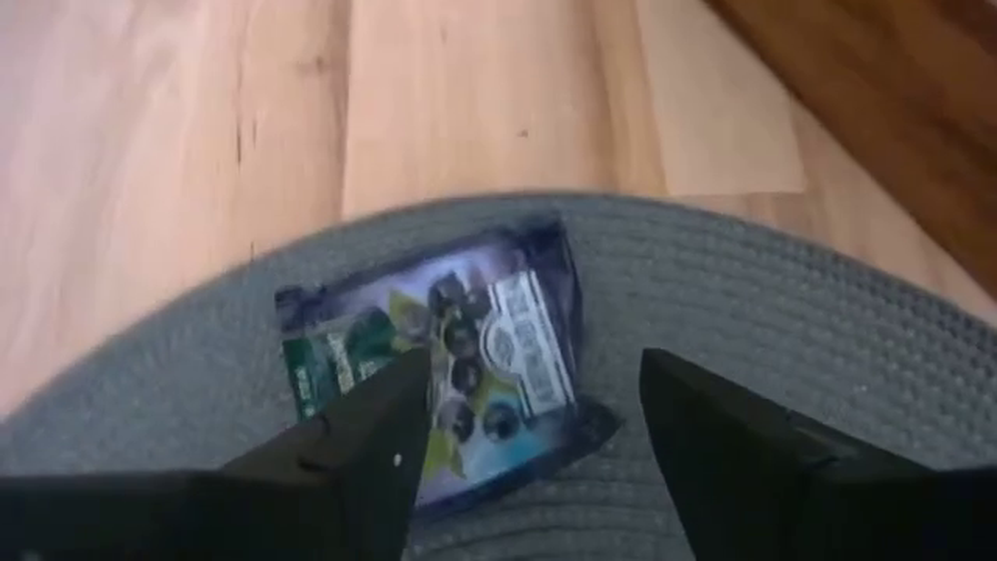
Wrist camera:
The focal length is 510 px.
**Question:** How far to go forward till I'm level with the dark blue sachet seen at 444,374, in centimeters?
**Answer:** 0.6 cm

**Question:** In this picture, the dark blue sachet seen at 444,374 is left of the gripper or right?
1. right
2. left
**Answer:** 2.

